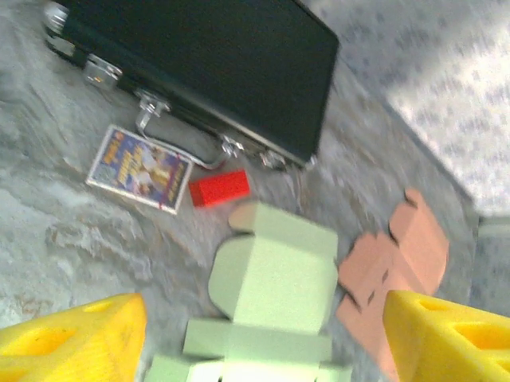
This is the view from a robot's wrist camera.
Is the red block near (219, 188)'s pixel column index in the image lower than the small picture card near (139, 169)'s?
no

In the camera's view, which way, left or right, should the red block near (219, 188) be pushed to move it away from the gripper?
left

